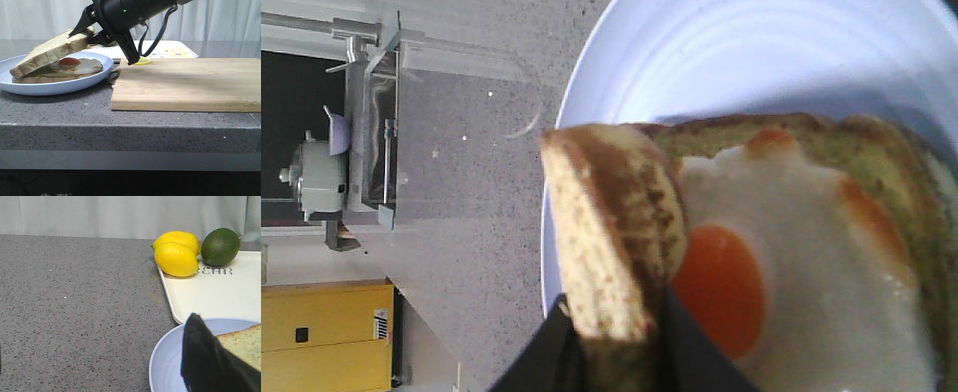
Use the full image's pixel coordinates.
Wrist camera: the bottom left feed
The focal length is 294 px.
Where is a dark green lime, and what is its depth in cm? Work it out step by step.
Location: (220, 247)
Opposite edges: (210, 266), (229, 229)
Apparent size = sqrt((229 - 210)**2 + (266 - 229)**2) = 42 px
Actual size ~ 7.8 cm
Distance from the camera = focal length * actual size / apparent size = 294 * 7.8 / 42 = 54.6 cm
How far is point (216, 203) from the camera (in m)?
0.668
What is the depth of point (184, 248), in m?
0.518
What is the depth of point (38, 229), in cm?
71.5
